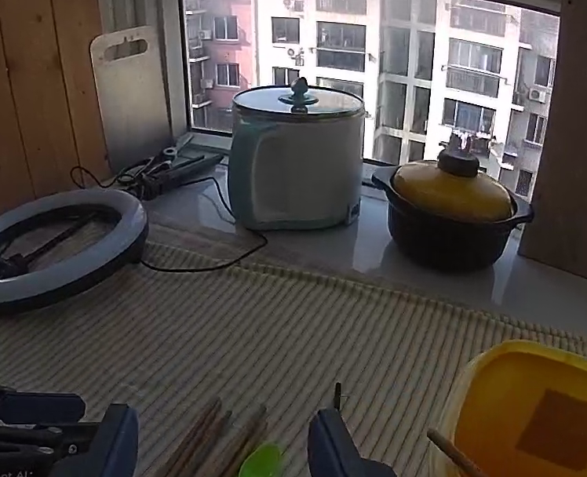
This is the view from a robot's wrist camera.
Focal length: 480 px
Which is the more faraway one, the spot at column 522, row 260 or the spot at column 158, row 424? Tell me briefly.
The spot at column 522, row 260 is further away.
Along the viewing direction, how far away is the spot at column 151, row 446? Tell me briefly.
About 12.5 inches from the camera.
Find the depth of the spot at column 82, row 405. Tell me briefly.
It's roughly 10.2 inches from the lens.
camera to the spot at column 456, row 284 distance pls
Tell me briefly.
The spot at column 456, row 284 sits about 20.8 inches away.
